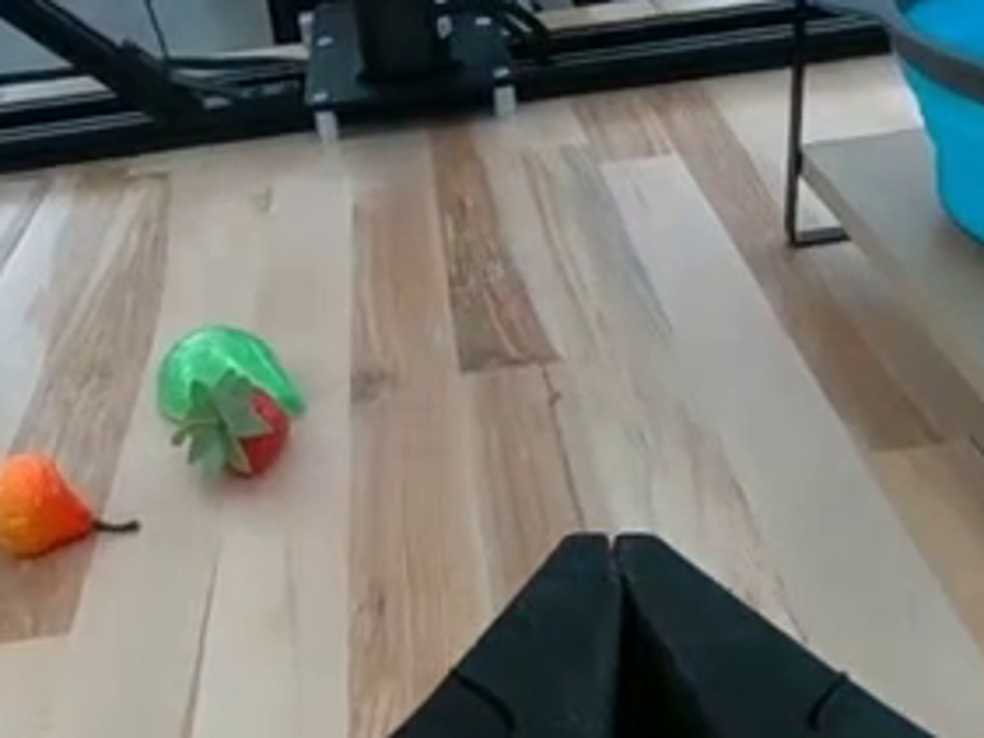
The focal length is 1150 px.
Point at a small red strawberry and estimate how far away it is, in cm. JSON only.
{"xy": [236, 421], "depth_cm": 39.8}
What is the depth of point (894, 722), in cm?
6.9
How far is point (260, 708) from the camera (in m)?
0.323
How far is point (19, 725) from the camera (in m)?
0.327
